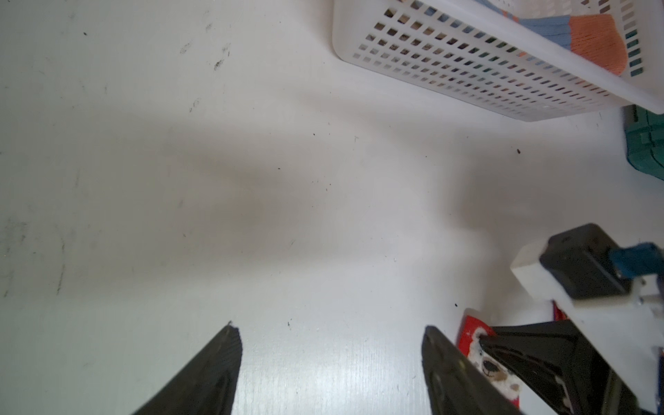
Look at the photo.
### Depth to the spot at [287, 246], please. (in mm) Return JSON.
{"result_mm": 183}

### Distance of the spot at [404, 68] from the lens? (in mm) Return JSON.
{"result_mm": 210}

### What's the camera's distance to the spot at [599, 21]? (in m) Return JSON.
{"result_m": 0.244}

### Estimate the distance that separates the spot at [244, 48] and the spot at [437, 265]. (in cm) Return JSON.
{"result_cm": 25.2}

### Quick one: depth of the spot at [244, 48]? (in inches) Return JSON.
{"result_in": 7.6}

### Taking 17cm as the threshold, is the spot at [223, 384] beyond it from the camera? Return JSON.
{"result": false}

